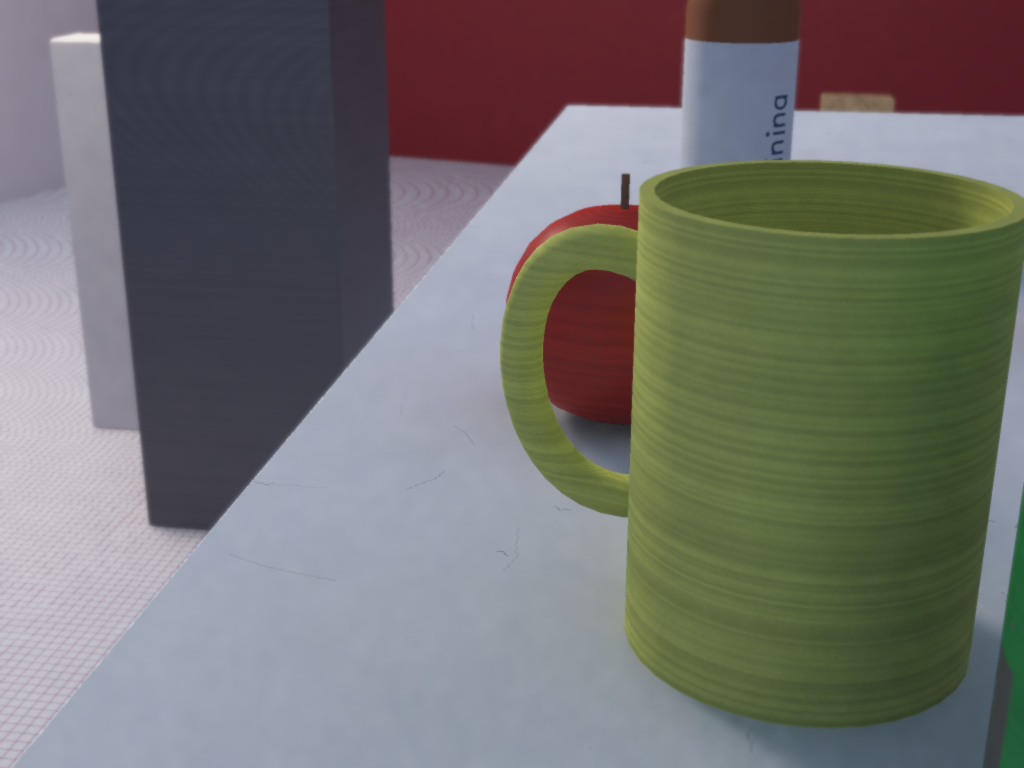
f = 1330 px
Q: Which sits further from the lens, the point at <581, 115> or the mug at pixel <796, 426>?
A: The point at <581, 115>.
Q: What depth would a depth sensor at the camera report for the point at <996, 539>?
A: 13.1 inches.
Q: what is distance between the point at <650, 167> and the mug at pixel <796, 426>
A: 23.1 inches.
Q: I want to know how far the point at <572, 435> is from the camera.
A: 15.7 inches.
